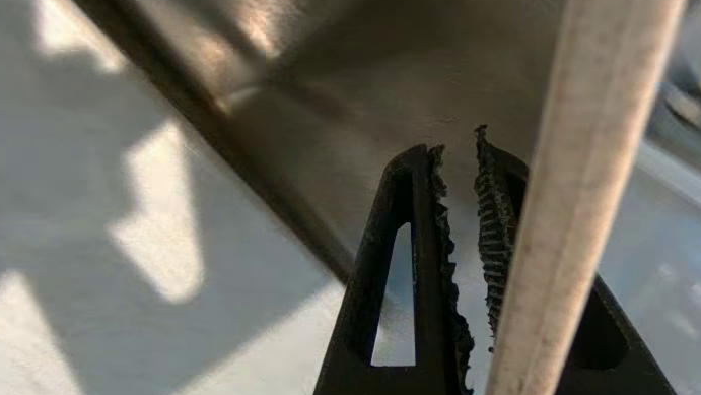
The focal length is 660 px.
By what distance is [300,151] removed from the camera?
1.476 ft

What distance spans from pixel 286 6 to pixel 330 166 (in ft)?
0.400

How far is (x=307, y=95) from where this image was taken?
468 millimetres

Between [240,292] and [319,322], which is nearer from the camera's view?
[240,292]

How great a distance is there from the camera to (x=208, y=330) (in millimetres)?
254

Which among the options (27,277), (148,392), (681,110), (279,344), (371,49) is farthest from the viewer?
(371,49)

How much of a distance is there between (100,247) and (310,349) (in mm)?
150

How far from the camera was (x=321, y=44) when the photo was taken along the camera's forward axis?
482 millimetres

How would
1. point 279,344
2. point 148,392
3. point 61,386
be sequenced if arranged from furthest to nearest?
point 279,344, point 148,392, point 61,386

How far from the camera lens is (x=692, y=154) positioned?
431mm

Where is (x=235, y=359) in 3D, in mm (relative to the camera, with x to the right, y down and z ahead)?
(-48, 68, 279)

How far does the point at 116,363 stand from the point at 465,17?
0.337 meters

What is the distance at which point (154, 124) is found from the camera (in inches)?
7.03

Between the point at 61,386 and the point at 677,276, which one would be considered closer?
the point at 61,386

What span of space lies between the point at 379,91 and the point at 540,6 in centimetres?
12.8

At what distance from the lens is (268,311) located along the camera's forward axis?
0.273 metres

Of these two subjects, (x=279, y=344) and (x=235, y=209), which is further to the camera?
(x=279, y=344)

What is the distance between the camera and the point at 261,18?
0.462 m

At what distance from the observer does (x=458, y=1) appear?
0.467 m

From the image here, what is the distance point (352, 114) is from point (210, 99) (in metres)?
0.101

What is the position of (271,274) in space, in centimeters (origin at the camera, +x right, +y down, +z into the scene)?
(-3.1, 3.0, 25.8)

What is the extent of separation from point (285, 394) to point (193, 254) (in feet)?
0.450

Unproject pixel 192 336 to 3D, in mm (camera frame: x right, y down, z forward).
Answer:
(-59, 52, 249)
